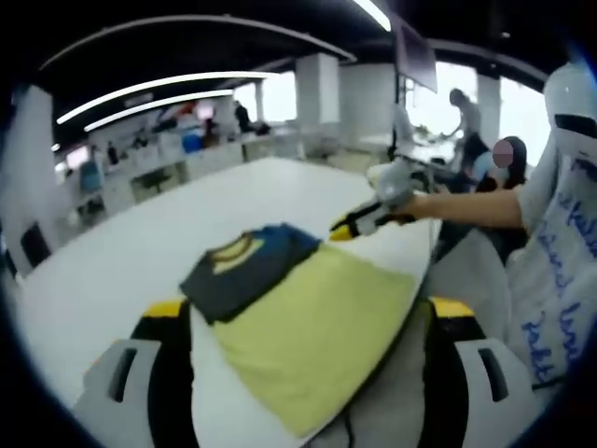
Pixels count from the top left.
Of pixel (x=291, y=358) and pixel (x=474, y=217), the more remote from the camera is pixel (x=474, y=217).
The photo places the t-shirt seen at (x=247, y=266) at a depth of 43 cm.
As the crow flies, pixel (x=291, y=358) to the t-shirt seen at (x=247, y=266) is 24 cm.
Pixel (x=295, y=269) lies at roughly 43 cm from the camera.
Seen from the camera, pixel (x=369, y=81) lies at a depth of 394 cm.
